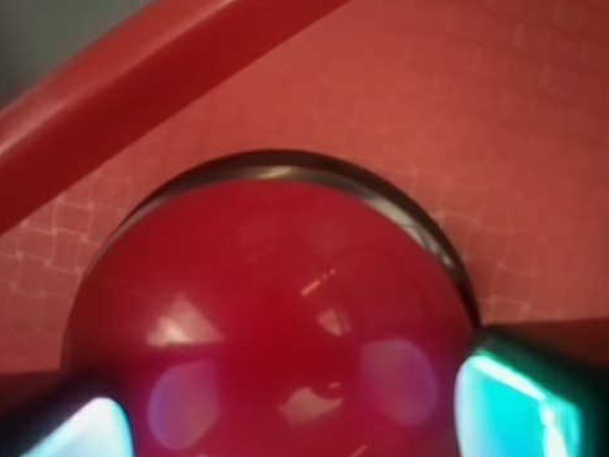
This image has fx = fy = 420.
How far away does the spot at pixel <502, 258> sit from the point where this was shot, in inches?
The camera sees the spot at pixel <502, 258> at a depth of 4 in.
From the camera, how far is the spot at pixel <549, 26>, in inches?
From the viewpoint of this photo, the spot at pixel <549, 26> is 4 in away.
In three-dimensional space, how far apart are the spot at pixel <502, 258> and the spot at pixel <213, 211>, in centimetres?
distance from the spot at pixel <502, 258> to the spot at pixel <213, 211> is roughly 7 cm
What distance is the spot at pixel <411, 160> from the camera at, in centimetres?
The spot at pixel <411, 160> appears at a camera distance of 10 cm.
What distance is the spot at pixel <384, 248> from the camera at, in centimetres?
From the viewpoint of this photo, the spot at pixel <384, 248> is 7 cm away.
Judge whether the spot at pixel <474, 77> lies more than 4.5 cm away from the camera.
yes
